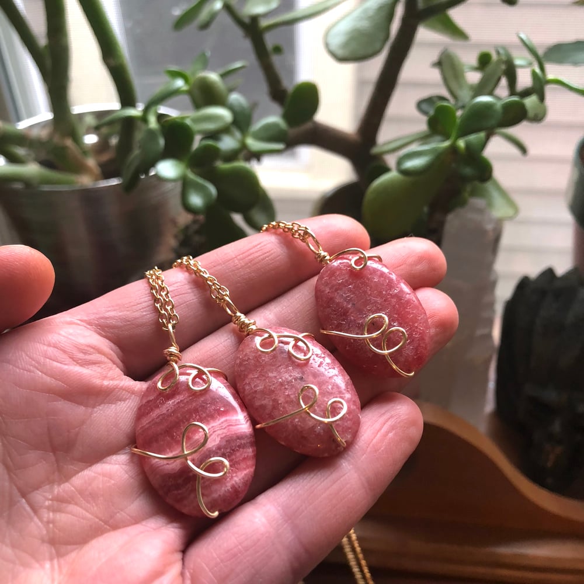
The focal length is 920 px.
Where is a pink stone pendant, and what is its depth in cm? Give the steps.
Pixel: (195, 441)
Endpoints: (176, 364), (215, 515)
Size in pixels = √((215 − 176)² + (515 − 364)²) = 156 px
Physical size ≈ 3.1 cm
Depth = focal length × physical size ÷ size in pixels = 920 × 3.1 ÷ 156 = 18.3 cm
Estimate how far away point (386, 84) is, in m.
0.227
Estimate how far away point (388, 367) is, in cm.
19.1
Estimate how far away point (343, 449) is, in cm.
18.1
